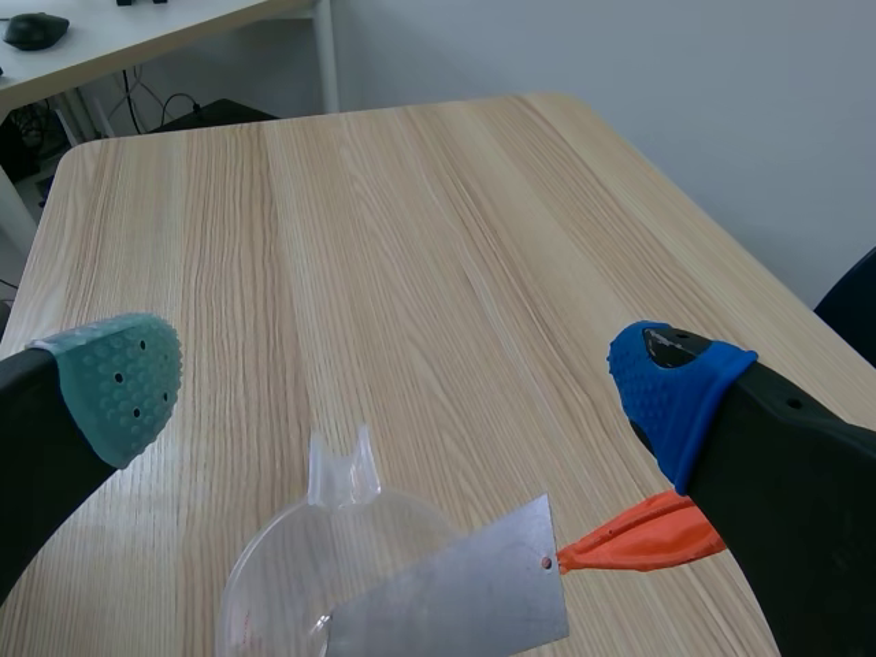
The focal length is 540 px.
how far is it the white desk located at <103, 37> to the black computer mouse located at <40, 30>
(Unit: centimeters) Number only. 7.0
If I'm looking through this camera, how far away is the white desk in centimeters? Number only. 73.9
